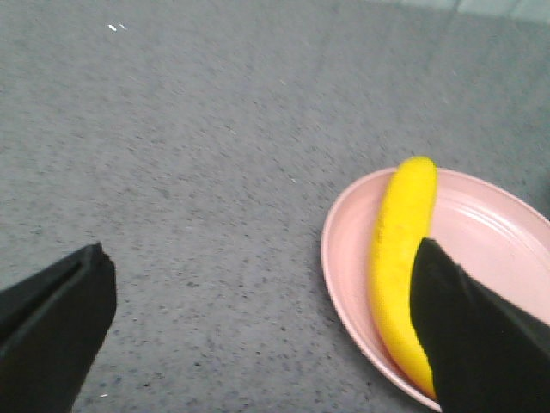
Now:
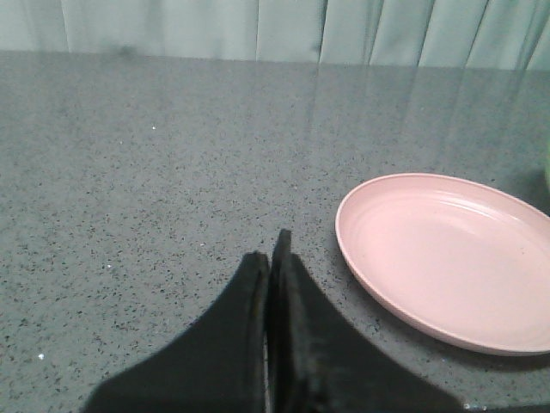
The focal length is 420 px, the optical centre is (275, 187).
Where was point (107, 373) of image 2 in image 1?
out of view
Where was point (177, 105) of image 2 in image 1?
[164, 45]
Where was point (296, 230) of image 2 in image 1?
[287, 244]
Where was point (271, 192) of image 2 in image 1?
[265, 186]
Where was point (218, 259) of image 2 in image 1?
[190, 285]
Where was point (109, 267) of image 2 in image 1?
hidden
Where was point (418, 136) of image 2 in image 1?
[447, 114]
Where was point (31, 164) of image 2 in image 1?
out of view
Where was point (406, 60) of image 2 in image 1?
[443, 2]
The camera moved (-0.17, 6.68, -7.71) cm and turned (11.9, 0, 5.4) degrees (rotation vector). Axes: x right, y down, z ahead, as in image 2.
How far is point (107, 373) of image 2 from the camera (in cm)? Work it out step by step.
In image 1: out of view, so can't triangulate
Depth by eye ≈ 24.9 cm
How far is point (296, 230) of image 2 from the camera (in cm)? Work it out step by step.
In image 1: (287, 244)
Lens distortion: small
Without the rotation = (287, 244) rotated by (-11.9, 0, -5.4) degrees = (297, 335)
Disparity in y = 335 - 230 = 105 px
Pixels from centre = 335 - 187 = 148 px
Depth = (focal length * move down - pixels from centre * move ahead) / disparity = (420 * 6.68 - 148 * (-7.71)) / 105 = (2805.6 - (-1141.08)) / 105 = 3946.68 / 105 = 37.6 cm
